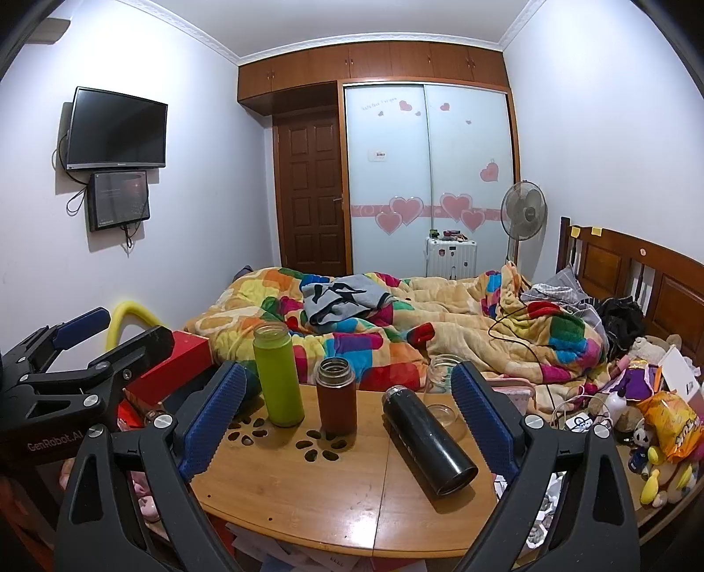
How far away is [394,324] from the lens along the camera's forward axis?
971 mm

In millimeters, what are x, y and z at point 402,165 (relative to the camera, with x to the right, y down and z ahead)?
(481, -1089, 2137)

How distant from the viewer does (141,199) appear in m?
1.144

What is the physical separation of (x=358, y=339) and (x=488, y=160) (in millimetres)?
2118

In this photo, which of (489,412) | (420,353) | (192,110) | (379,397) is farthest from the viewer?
(192,110)

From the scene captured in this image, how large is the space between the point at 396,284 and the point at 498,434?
1.318 m

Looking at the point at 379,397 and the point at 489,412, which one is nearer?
the point at 489,412

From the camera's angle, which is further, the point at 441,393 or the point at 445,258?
the point at 445,258

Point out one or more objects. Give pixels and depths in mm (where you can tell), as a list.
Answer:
- clear glass jar (442, 391)
- bottle (278, 374): 398 mm
- flask (336, 394): 381 mm

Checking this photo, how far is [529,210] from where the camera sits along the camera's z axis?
5.031ft

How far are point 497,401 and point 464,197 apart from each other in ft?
7.888

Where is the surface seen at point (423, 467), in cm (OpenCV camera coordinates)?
(10.3, 23.6, 29.9)

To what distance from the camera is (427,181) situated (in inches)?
84.18

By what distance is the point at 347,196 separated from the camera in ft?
7.493

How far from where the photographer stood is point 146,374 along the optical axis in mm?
517

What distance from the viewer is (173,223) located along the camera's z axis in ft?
5.024

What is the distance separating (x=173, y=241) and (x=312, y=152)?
1.926 m

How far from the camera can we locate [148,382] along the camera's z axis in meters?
0.519
